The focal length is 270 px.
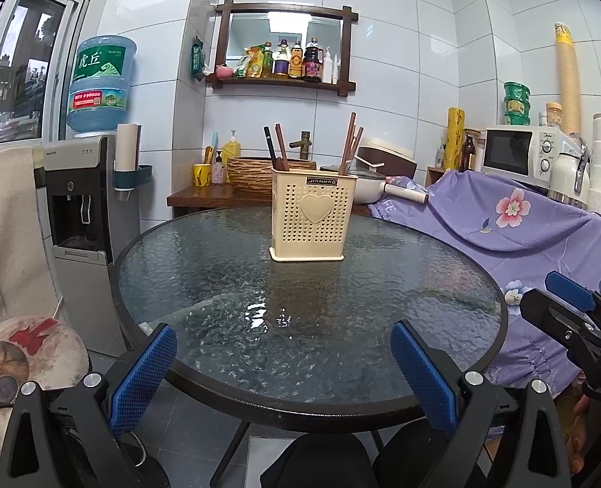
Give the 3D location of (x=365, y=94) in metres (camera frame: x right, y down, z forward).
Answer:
(0.364, -0.814, 1.271)

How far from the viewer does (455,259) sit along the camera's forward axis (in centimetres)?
56.6

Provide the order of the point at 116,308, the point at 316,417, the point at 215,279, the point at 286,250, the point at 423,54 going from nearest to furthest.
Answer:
the point at 316,417
the point at 116,308
the point at 215,279
the point at 286,250
the point at 423,54

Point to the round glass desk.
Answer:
(372,346)

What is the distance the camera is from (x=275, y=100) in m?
1.258

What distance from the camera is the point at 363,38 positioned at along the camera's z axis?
3.759 ft

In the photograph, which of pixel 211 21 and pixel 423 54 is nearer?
pixel 211 21

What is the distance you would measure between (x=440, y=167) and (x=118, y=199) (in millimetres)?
1598

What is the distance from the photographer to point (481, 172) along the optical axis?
1.053 m

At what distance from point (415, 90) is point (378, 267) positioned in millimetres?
1328

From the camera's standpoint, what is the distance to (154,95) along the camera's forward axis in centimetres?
84.5

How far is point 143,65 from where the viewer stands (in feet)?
2.582

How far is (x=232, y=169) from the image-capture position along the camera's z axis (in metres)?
1.014

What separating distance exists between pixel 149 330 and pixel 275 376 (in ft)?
0.498

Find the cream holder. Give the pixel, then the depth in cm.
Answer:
(310, 214), 44.7 cm

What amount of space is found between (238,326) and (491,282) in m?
0.496

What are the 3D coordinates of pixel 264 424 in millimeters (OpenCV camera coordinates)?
(-28, 152, 187)

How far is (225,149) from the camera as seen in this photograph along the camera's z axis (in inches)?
49.45
